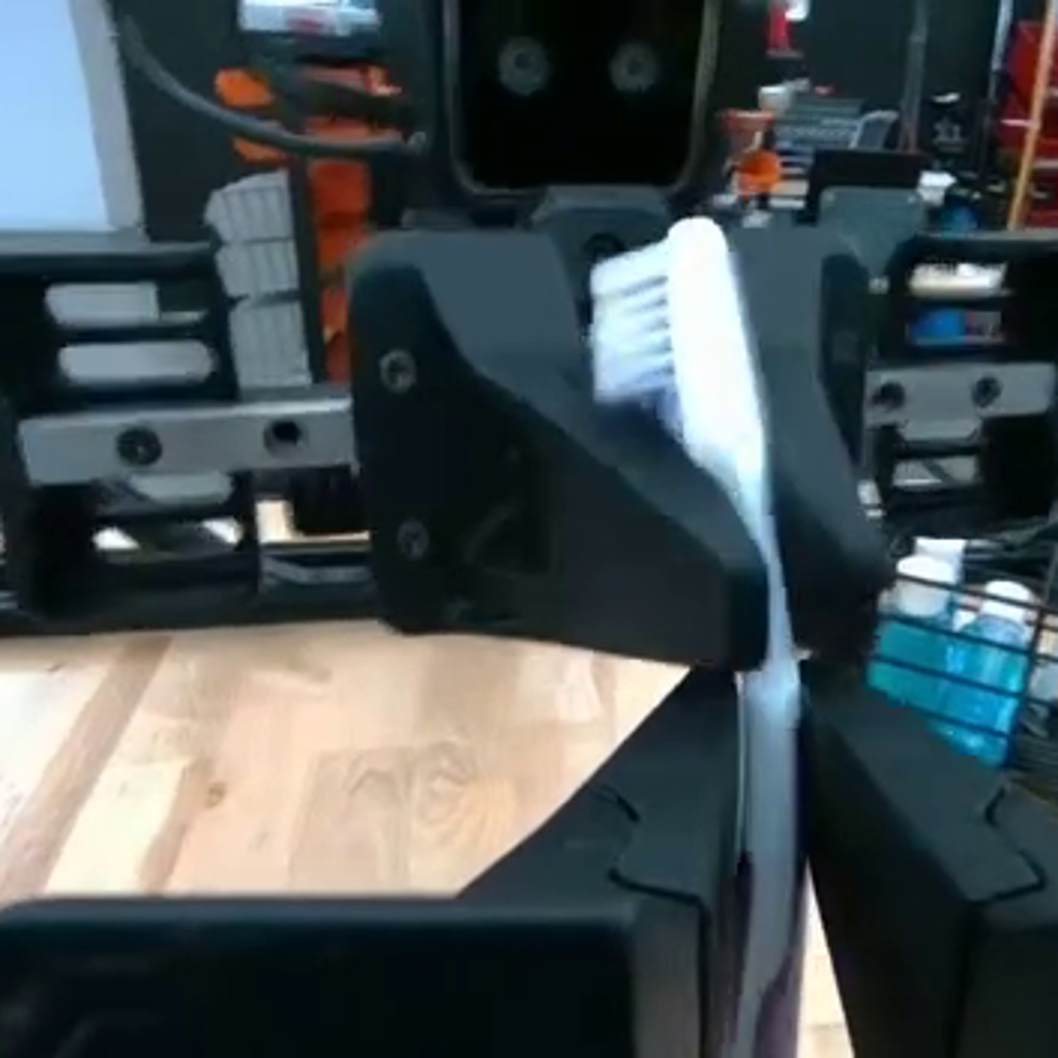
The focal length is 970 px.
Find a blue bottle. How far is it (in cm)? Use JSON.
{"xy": [987, 651], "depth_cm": 43.7}
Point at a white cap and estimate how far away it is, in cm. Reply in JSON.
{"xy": [921, 597], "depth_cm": 44.2}
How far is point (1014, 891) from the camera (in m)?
0.06
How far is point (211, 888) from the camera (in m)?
0.38
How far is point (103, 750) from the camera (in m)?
0.46
